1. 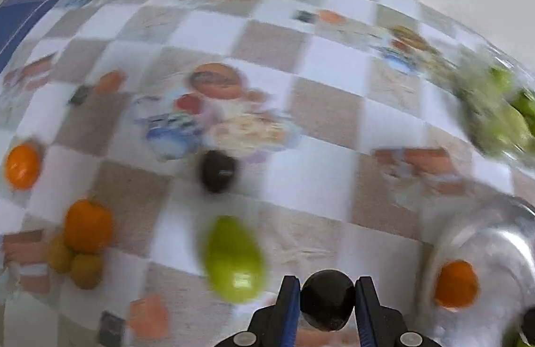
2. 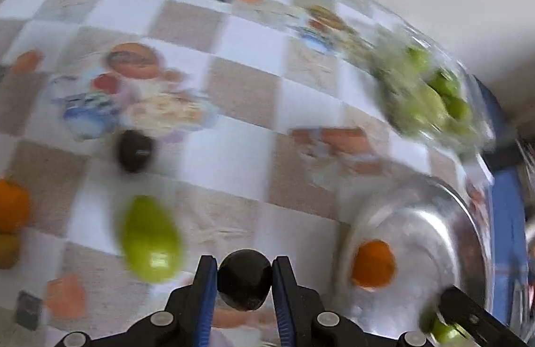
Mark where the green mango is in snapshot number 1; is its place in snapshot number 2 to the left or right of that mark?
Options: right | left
left
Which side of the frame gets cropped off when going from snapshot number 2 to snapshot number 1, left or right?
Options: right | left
right
